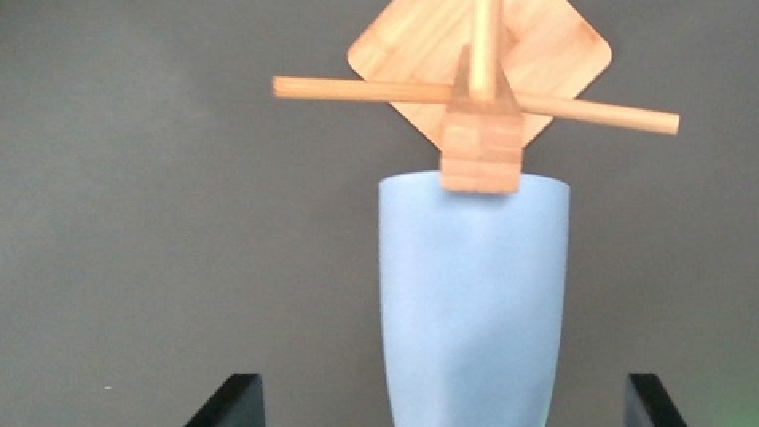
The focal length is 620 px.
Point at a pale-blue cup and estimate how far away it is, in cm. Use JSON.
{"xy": [474, 263], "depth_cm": 21.3}
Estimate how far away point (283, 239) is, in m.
0.560
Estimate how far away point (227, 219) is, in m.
0.555
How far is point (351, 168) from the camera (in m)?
0.543
